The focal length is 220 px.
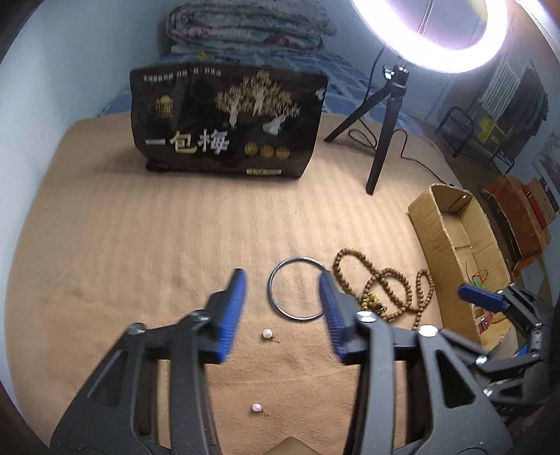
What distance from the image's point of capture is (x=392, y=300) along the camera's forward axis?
222 mm

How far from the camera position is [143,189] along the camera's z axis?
0.24m

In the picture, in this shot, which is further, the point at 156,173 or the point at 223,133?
the point at 156,173

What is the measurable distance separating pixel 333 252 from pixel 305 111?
0.17 meters

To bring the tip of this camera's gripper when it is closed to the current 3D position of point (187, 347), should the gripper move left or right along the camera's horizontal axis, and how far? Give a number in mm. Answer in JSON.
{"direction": "left", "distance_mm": 31}

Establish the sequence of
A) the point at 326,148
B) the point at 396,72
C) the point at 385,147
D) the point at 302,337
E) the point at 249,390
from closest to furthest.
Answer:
the point at 249,390 → the point at 302,337 → the point at 396,72 → the point at 385,147 → the point at 326,148

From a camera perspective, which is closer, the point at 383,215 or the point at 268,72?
the point at 268,72

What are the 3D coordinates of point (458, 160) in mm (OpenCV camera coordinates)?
(1511, -512, 1315)

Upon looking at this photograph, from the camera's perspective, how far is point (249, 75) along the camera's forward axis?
0.19 metres

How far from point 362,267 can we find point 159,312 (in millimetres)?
229

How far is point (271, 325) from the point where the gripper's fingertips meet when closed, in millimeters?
88

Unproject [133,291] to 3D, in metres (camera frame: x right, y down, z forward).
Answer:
(-0.152, 0.072, 0.175)

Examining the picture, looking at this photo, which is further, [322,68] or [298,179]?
[322,68]

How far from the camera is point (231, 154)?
0.26 m

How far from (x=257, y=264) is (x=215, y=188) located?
0.12m

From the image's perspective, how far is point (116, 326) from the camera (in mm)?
149

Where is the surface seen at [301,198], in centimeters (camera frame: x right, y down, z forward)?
(2.7, -2.9, 28.4)

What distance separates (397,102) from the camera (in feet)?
0.80

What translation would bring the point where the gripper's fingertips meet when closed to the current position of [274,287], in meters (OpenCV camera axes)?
(-0.006, 0.033, 0.081)

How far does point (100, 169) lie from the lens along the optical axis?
244mm

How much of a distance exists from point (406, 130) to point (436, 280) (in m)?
0.47

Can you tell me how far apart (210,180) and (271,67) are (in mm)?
162

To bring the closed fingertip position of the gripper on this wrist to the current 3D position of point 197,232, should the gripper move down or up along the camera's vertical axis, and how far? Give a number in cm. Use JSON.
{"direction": "up", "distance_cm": 2.2}

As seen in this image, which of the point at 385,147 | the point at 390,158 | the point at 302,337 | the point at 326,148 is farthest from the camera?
the point at 390,158

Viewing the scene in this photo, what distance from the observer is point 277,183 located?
0.957 feet

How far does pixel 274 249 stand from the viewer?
23.6cm

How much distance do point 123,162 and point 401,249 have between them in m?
0.43
